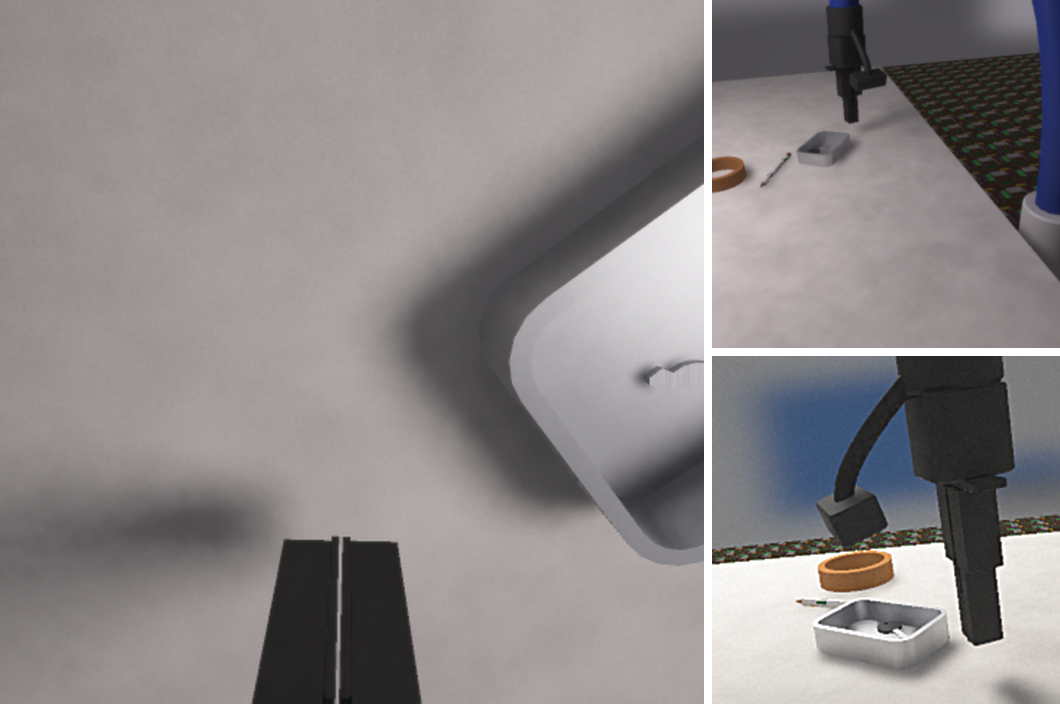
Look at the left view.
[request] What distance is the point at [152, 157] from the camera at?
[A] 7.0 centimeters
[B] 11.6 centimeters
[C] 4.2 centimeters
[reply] [B] 11.6 centimeters
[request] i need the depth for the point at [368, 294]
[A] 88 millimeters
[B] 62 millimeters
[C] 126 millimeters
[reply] [C] 126 millimeters
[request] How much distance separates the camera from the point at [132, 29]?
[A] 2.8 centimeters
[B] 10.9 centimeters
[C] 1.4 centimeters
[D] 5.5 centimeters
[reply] [B] 10.9 centimeters
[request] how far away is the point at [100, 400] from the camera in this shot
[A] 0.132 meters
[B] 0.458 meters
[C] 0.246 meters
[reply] [A] 0.132 meters
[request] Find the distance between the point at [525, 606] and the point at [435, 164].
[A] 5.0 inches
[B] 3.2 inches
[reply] [A] 5.0 inches
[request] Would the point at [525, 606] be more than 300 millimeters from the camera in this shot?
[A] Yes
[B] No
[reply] [B] No
